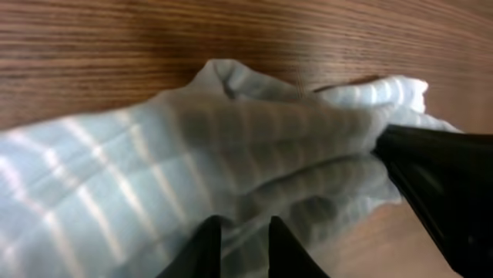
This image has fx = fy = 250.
distance, fingertips to the striped cloth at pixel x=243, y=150 (inches): 1.2
